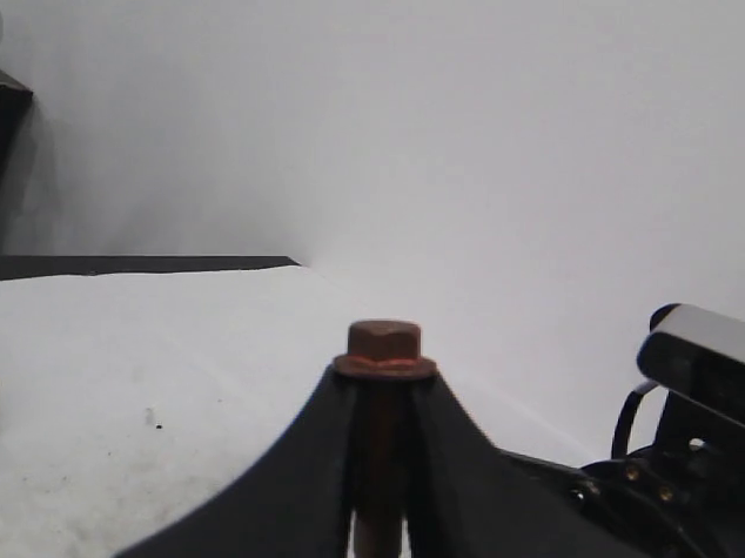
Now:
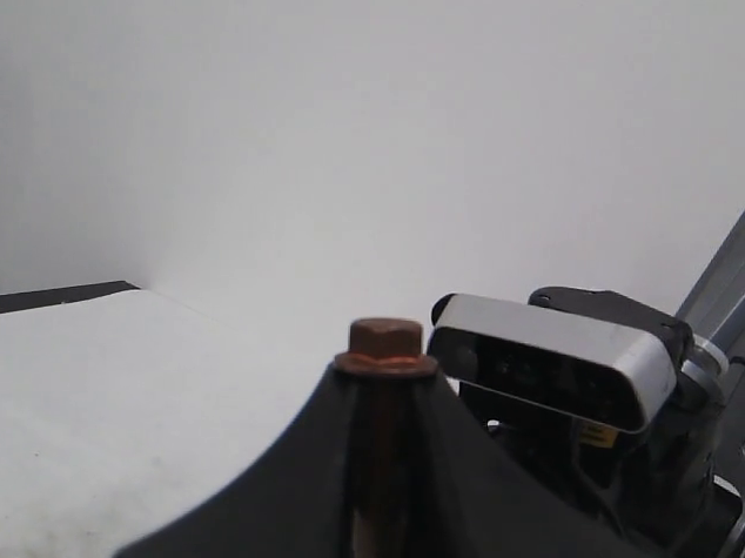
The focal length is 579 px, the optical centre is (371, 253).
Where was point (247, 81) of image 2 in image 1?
[423, 77]
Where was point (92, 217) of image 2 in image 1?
[264, 195]
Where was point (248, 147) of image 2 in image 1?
[415, 141]
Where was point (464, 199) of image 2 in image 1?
[640, 211]
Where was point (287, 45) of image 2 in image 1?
[467, 42]
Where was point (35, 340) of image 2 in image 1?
[215, 299]
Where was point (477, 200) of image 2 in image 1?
[655, 214]
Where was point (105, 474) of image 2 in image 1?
[272, 428]
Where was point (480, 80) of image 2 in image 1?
[675, 87]
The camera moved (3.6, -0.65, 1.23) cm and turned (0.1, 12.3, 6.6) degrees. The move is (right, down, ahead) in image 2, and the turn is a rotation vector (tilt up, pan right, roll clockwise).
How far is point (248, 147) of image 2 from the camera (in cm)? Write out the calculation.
In image 1: (415, 141)
Lens distortion: small
With the camera's turn undone = (415, 141) rotated by (-0.1, -12.3, -6.6) degrees = (277, 144)
Parallax in x = 277 - 248 = 29 px
Pixels from centre = 277 - 371 = -94 px
Depth = (focal length × move right - pixels from centre × move ahead) / parallax = (579 × 3.6 - (-94) × 1.23) / 29 = (2084.4 - (-115.62)) / 29 = 2200.02 / 29 = 75.9 cm
